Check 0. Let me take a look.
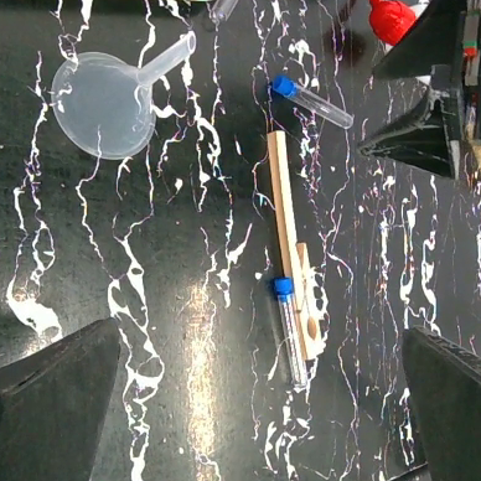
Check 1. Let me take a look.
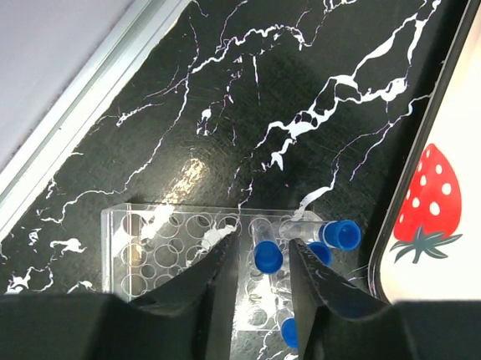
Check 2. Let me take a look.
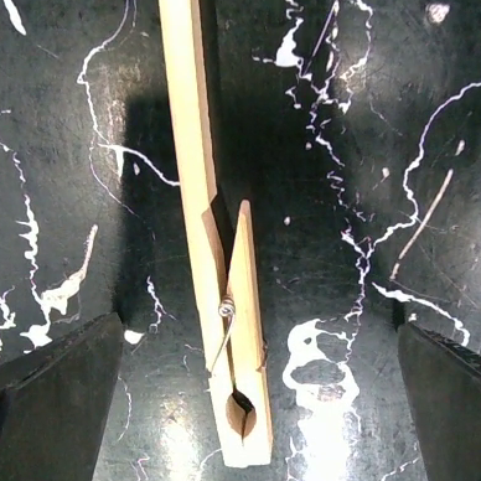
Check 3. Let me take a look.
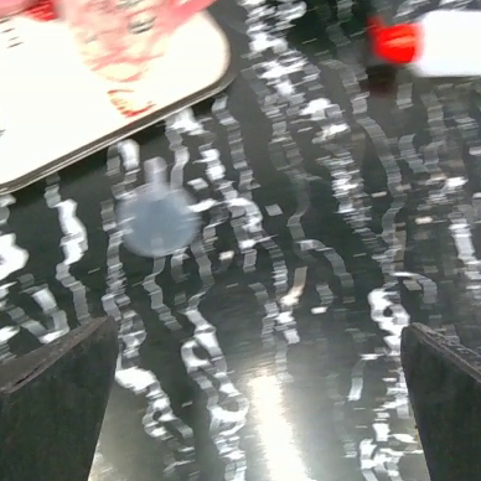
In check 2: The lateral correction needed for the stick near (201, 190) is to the left.
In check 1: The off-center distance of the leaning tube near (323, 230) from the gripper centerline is 2.7 cm right.
